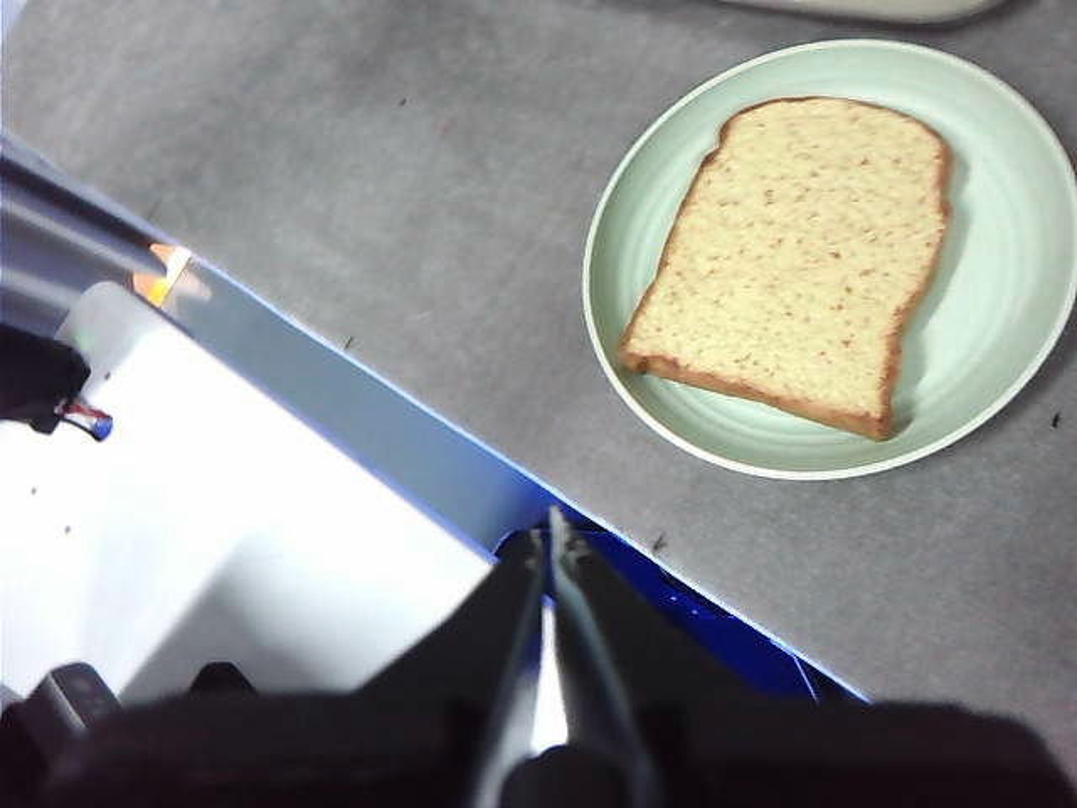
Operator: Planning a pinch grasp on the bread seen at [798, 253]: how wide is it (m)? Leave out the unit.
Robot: 0.109
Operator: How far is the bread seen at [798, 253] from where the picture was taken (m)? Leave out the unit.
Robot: 0.321
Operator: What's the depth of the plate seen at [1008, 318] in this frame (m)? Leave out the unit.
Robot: 0.295
